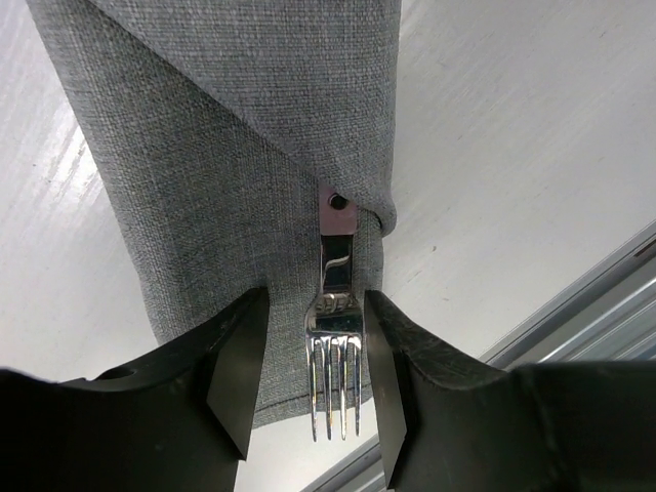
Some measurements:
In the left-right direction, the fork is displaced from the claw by 0.7 cm to the right.
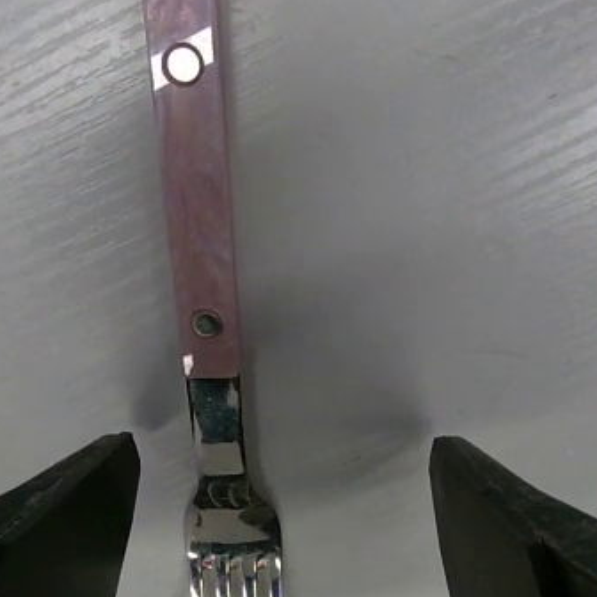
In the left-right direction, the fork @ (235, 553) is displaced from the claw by 1.2 cm to the left.
